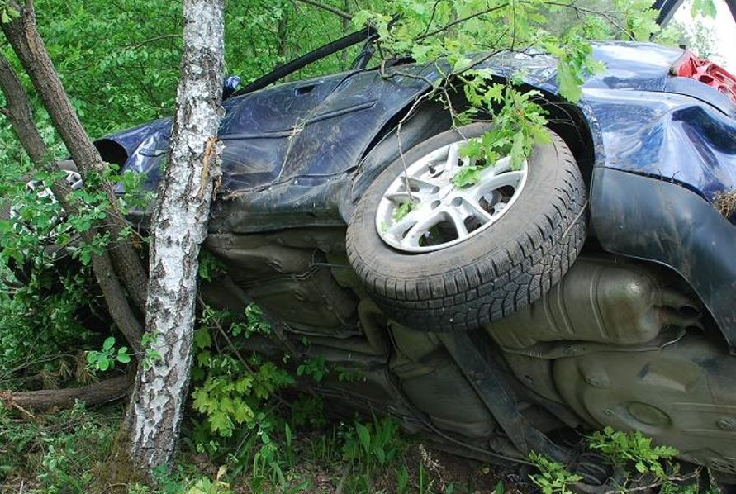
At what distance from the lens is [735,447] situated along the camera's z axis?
2391 millimetres

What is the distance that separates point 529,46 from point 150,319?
182 cm

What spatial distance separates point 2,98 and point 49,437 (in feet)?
5.91

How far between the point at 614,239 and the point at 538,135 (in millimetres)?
375

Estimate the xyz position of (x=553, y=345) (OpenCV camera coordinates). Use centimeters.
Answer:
(61, 33, 240)

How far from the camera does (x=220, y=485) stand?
3.05m

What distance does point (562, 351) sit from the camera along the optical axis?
2376mm

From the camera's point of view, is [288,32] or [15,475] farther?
[288,32]

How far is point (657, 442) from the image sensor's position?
8.29ft

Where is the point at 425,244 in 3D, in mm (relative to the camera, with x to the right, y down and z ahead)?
(196, -7, 2459)

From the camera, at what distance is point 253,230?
296 centimetres

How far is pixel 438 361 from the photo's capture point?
2787mm

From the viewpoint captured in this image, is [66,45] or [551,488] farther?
[66,45]

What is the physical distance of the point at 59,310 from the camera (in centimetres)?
385

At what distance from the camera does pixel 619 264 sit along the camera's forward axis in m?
2.14

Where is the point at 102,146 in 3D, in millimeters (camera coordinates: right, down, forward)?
(-1389, -528, 3853)

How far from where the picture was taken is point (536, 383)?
263 centimetres

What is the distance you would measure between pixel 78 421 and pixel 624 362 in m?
2.65

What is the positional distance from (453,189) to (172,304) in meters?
1.30

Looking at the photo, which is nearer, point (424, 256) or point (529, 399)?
point (424, 256)

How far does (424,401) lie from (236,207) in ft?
3.65

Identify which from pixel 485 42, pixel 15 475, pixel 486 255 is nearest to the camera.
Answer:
pixel 486 255

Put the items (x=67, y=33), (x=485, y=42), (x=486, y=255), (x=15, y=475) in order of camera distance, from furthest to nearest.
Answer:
(x=67, y=33)
(x=15, y=475)
(x=485, y=42)
(x=486, y=255)
